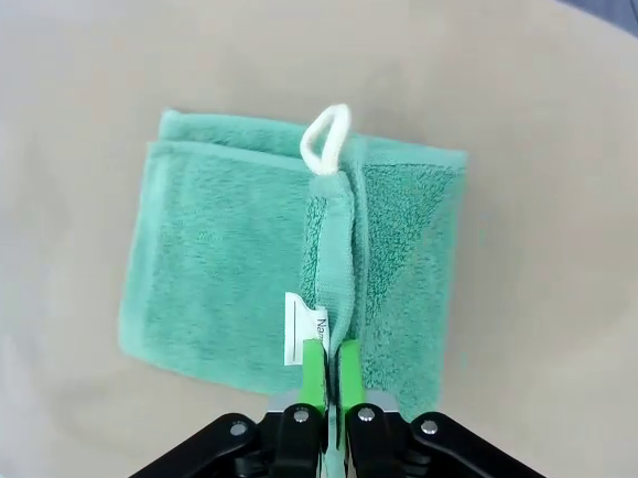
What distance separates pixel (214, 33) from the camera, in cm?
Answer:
Approximately 24.7 centimetres.
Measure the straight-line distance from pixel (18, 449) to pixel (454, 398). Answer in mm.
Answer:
Approximately 475 millimetres.
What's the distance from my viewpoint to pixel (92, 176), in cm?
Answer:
Approximately 26.8 centimetres.
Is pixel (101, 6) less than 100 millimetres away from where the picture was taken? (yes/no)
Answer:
No.
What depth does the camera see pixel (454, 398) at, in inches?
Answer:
Approximately 10.4 inches.
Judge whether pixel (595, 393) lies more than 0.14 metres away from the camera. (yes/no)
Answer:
Yes.
